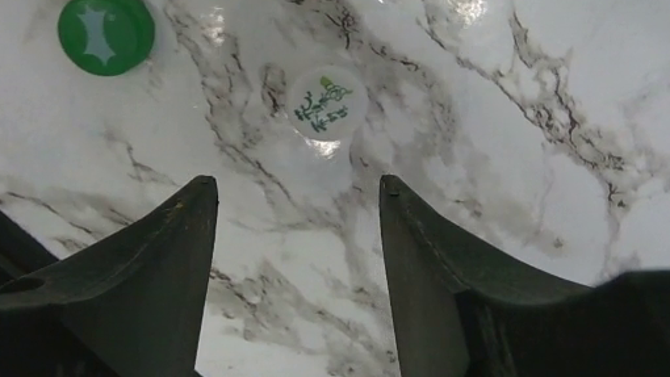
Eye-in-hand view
i wonder if the white cap at x=327, y=97 is wider than 0.01 m
Yes or no?
Yes
camera to the white cap at x=327, y=97 distance pls
Reply in plain English.
Approximately 0.194 m.
